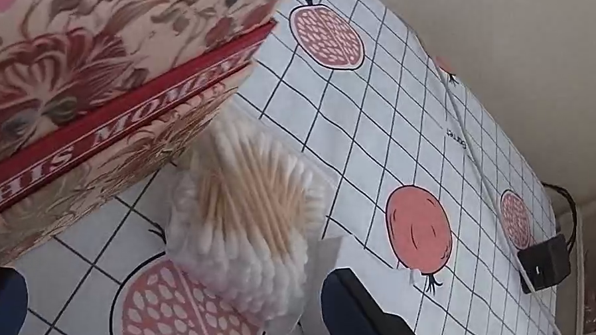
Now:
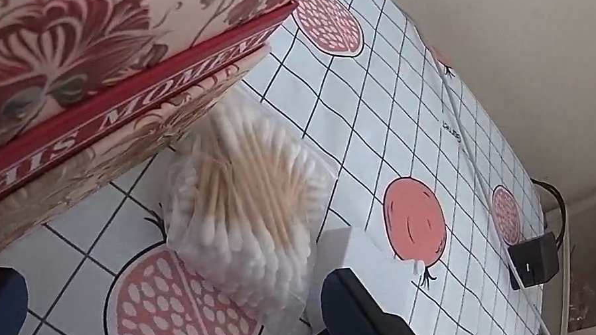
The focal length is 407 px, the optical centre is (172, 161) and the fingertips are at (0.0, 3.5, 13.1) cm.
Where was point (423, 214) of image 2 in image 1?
[427, 221]
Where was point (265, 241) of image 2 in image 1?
[261, 249]
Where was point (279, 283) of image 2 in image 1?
[276, 289]
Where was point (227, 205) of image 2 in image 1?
[224, 215]
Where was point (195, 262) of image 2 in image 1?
[195, 270]
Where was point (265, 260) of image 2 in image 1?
[262, 267]
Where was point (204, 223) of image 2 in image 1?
[201, 233]
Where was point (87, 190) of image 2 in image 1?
[91, 202]
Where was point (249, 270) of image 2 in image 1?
[247, 278]
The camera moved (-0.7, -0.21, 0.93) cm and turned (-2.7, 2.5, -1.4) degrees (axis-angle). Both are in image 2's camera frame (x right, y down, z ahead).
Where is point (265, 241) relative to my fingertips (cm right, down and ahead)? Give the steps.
Match in image 1: (261, 249)
Lens distortion: small
Without the rotation = (261, 249) rotated by (2.7, -2.5, 1.4) degrees = (240, 230)
Shift in x = 240 - 265 = -25 px
Pixels from centre = 240 - 172 = 68 px
Depth = (focal length * move right - pixels from centre * move ahead) / shift = (407 * (-0.7) - 68 * 0.93) / (-25) = (-284.9 - 63.24) / (-25) = -348.14 / (-25) = 13.9 cm
Right of the camera = (x - centre x) * depth / focal length = (265 - 172) * 13.9 / 407 = 3.2 cm
Down from the camera = (y - centre y) * depth / focal length = (241 - 161) * 13.9 / 407 = 2.7 cm
From the fingertips = (right, down, depth) - fingertips = (3.2, 2.7, 13.9) - (0.0, 3.5, 13.1) = (3.2, -0.8, 0.8) cm
Is that point where the fingertips would close? maybe
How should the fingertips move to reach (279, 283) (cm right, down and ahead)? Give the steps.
Match in image 1: (276, 289)
Lens distortion: small
Without the rotation = (276, 289) rotated by (2.7, -2.5, 1.4) degrees = (253, 269)
Shift in x = 253 - 279 = -26 px
Pixels from centre = 253 - 172 = 81 px
Depth = (focal length * move right - pixels from centre * move ahead) / shift = (407 * (-0.7) - 81 * 0.93) / (-26) = (-284.9 - 75.33) / (-26) = -360.23 / (-26) = 13.9 cm
Right of the camera ≈ 3.8 cm
Down from the camera ≈ 4.4 cm
From the fingertips = (right, down, depth) - fingertips = (3.8, 4.4, 13.9) - (0.0, 3.5, 13.1) = (3.8, 0.9, 0.8) cm
Is that point where the fingertips would close? maybe
